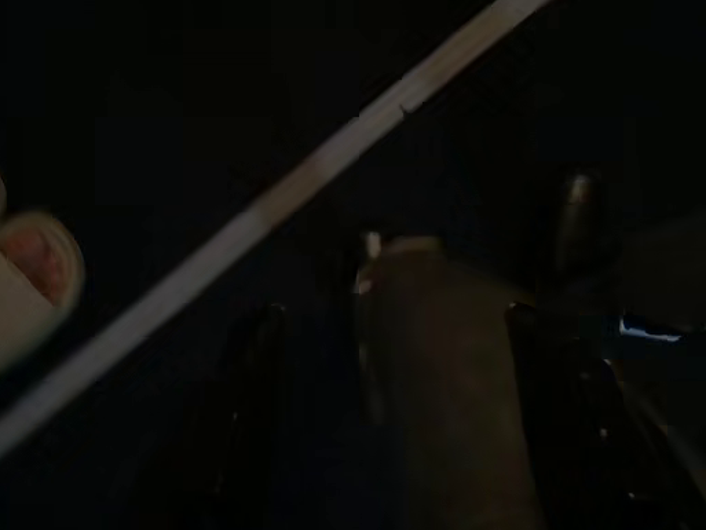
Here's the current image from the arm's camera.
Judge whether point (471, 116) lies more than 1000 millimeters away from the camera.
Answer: nope
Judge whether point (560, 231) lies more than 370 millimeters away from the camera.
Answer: yep
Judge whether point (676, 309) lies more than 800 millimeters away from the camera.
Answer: nope
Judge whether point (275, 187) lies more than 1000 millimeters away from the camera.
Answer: nope
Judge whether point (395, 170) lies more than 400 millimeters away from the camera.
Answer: yep
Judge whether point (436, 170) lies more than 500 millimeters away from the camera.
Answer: yep
